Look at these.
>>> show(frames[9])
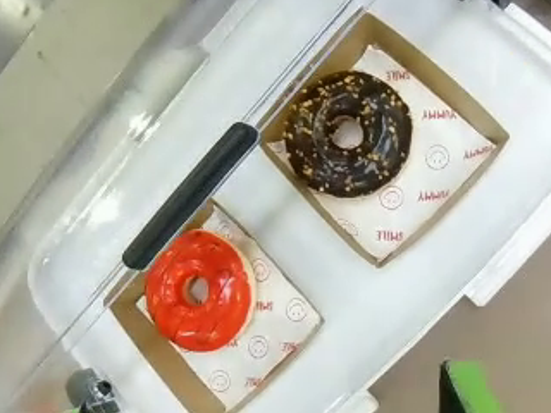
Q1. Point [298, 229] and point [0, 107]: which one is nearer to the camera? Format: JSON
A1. {"answer": "point [298, 229]"}

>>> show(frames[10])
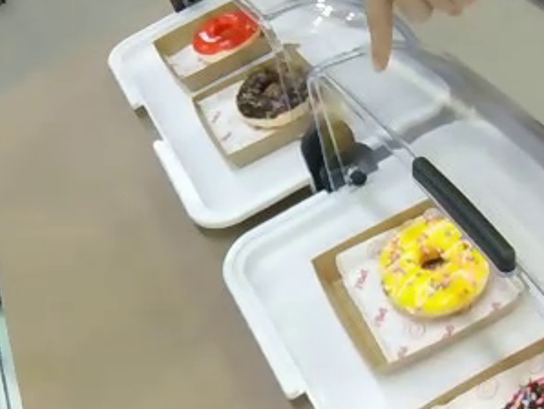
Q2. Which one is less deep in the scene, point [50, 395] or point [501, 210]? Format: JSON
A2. {"answer": "point [501, 210]"}

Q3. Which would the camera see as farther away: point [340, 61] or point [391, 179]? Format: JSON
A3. {"answer": "point [391, 179]"}

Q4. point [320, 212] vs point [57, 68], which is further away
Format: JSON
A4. {"answer": "point [57, 68]"}

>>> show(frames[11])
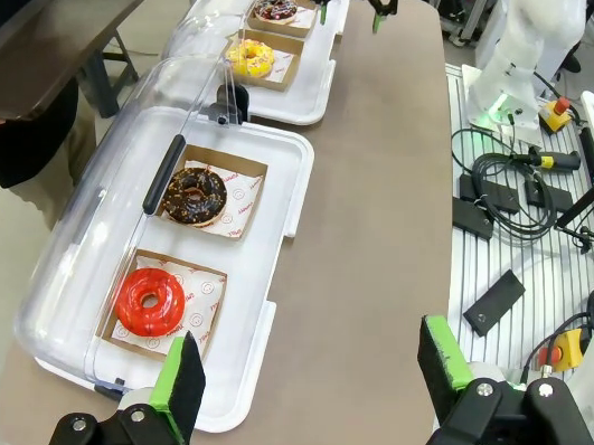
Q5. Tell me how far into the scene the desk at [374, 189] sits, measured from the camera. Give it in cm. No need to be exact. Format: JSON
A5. {"answer_cm": 64}

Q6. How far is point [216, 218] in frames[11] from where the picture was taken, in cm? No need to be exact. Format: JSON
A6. {"answer_cm": 57}

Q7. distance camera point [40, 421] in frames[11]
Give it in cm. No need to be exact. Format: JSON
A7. {"answer_cm": 42}

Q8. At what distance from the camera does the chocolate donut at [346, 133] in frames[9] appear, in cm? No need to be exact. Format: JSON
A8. {"answer_cm": 45}

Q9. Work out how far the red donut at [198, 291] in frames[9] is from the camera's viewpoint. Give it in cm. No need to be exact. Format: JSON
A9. {"answer_cm": 49}

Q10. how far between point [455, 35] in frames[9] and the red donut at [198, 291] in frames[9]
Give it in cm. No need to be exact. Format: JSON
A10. {"answer_cm": 28}

